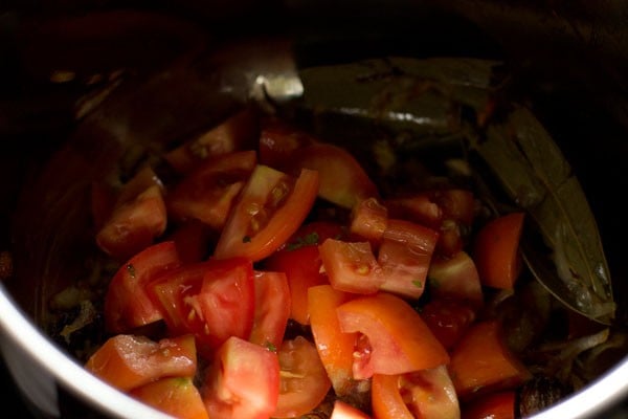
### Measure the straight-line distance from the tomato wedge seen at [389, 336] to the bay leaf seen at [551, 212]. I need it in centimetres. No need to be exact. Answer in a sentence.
distance from the tomato wedge seen at [389, 336] to the bay leaf seen at [551, 212] is roughly 9 cm

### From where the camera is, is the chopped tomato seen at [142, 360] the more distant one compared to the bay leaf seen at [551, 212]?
nope

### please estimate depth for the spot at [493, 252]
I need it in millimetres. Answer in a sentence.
The spot at [493, 252] appears at a camera distance of 416 mm.

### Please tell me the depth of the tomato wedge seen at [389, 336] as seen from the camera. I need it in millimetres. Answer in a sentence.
Looking through the camera, the tomato wedge seen at [389, 336] is about 373 mm away.

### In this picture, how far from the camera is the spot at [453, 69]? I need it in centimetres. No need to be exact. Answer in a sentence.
The distance between the lens and the spot at [453, 69] is 46 cm.

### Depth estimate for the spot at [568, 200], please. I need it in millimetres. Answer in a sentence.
The distance between the lens and the spot at [568, 200] is 424 mm.

